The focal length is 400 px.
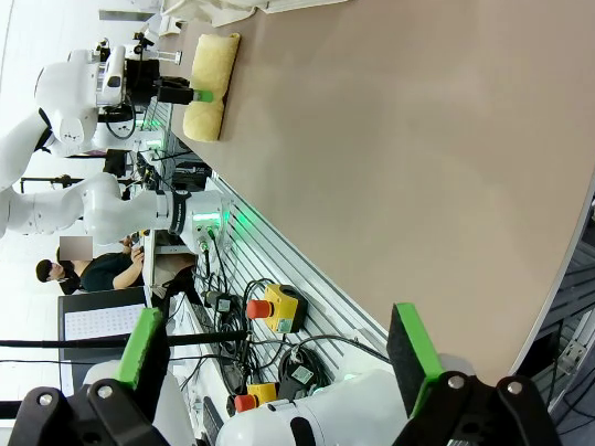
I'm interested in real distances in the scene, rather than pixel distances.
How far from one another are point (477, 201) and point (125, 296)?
1.443 metres

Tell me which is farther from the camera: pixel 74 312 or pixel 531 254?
pixel 74 312

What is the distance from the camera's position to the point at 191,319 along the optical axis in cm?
136.5

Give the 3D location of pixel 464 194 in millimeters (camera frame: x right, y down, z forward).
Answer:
(131, -22, 295)

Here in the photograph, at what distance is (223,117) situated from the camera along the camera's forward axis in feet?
2.517

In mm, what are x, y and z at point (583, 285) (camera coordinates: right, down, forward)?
(493, 109, 557)

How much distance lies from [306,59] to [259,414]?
0.464 metres

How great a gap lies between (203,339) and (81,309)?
785 millimetres

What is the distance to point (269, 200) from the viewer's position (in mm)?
581

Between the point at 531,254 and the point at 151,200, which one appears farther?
the point at 151,200

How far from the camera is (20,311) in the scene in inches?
135.30

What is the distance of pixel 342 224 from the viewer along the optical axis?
43.1 cm

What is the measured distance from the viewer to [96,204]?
36.45 inches

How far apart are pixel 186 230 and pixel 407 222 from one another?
888 millimetres

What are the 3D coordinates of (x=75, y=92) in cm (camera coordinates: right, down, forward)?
(-38.8, -22.9, 59.9)

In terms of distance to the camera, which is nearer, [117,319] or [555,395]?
[555,395]

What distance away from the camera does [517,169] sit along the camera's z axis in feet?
0.831

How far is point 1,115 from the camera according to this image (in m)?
4.147

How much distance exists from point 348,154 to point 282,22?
0.935 ft

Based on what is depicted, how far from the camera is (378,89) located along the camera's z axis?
1.255 feet

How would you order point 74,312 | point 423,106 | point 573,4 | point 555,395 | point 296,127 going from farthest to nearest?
point 74,312 → point 555,395 → point 296,127 → point 423,106 → point 573,4

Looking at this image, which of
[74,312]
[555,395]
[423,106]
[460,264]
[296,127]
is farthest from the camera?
[74,312]

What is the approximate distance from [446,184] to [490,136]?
5.6cm
